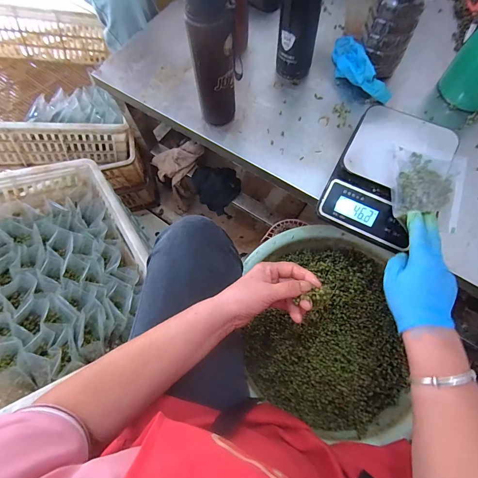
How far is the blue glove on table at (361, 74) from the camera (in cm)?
56.7
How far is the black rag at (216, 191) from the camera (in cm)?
80.0
